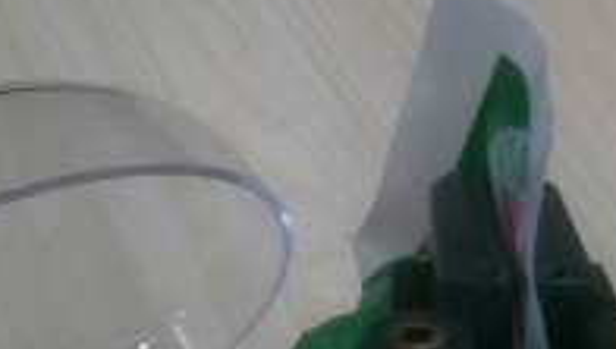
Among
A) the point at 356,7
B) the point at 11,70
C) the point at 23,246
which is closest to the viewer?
the point at 23,246

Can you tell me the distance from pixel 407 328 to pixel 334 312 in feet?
0.628

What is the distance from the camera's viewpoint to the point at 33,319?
0.819ft

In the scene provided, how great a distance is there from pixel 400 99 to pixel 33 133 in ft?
0.750

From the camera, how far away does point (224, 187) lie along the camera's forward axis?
274 millimetres

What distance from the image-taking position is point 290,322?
0.256 m

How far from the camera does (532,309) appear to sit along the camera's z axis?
0.247 feet

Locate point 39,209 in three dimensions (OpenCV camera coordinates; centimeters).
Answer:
(-9.5, 1.2, 26.6)

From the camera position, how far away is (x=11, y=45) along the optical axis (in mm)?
292

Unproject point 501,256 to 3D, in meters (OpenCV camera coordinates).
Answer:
(0.024, 0.010, 0.082)

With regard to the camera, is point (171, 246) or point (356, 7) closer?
point (171, 246)

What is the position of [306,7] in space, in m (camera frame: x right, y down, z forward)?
(0.001, -0.076, 0.316)

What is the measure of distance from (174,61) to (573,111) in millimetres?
180

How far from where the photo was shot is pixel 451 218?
91 mm

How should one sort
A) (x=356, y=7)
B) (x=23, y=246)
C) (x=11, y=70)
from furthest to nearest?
1. (x=356, y=7)
2. (x=11, y=70)
3. (x=23, y=246)

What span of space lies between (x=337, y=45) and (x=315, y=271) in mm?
105

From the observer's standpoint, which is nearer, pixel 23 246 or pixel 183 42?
pixel 23 246

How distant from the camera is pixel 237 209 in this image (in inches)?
10.76

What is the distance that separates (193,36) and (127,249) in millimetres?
97

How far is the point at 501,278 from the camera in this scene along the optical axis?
77 millimetres

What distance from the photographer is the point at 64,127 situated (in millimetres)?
88

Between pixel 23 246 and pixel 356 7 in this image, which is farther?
pixel 356 7
